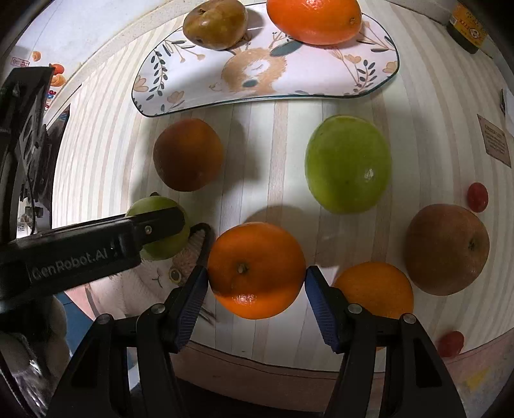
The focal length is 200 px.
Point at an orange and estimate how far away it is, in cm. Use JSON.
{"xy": [256, 268], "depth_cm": 9.8}
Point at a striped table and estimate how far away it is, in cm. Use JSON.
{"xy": [279, 128], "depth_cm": 14.5}
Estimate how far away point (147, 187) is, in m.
0.182
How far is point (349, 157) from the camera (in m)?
0.089
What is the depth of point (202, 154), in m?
0.121
